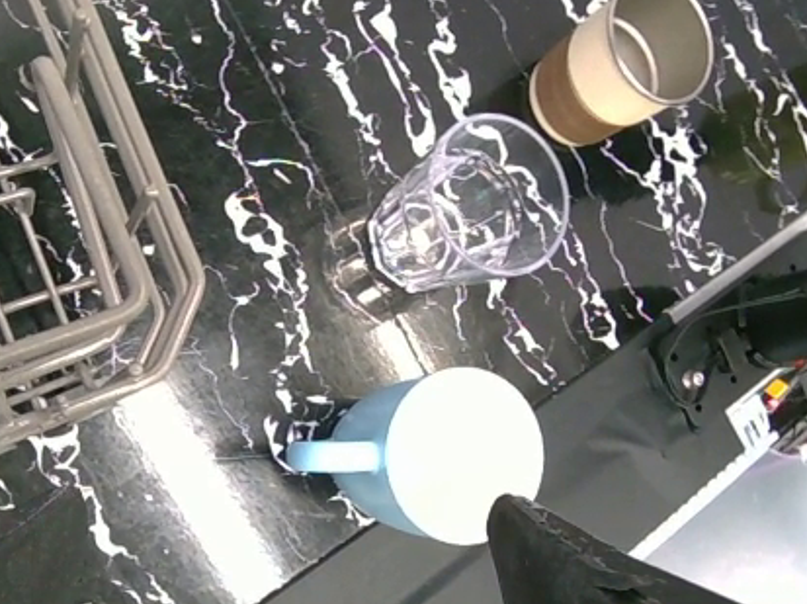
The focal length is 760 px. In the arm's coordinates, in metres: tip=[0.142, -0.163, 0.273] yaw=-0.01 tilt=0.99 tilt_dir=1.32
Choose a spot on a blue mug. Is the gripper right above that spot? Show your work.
Blue mug: pixel (436, 446)
Spot straight below the gripper: (118, 484)
Offset right in the picture ≈ 0.129 m
Offset up in the picture ≈ 0.020 m
Picture right, in the arm's axes = (cos(yaw), sin(yaw)) = (cos(-0.01), sin(-0.01)) = (1.000, -0.010)
Picture up, in the arm's axes = (-sin(yaw), cos(yaw)) = (0.010, 1.000)
Move = offset right × picture right + offset up × picture up = 0.129 × (1.000, -0.010) + 0.020 × (0.010, 1.000) = (0.129, 0.019) m
Target = tip + move = (0.142, -0.163) + (0.129, 0.019) = (0.271, -0.144) m
Length of the move = √(0.129² + 0.019²) = 0.130 m
Lined up (within 0.02 m)? 0.130 ≥ 0.02, so no
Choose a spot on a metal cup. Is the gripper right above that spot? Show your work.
Metal cup: pixel (583, 98)
Spot straight below the gripper: (118, 484)
Offset right in the picture ≈ 0.265 m
Offset up in the picture ≈ 0.238 m
Picture right, in the arm's axes = (cos(yaw), sin(yaw)) = (cos(-0.01), sin(-0.01)) = (1.000, -0.010)
Picture up, in the arm's axes = (-sin(yaw), cos(yaw)) = (0.010, 1.000)
Move = offset right × picture right + offset up × picture up = 0.265 × (1.000, -0.010) + 0.238 × (0.010, 1.000) = (0.267, 0.235) m
Target = tip + move = (0.142, -0.163) + (0.267, 0.235) = (0.409, 0.072) m
Length of the move = √(0.267² + 0.235²) = 0.356 m
Lined up (within 0.02 m)? 0.356 ≥ 0.02, so no
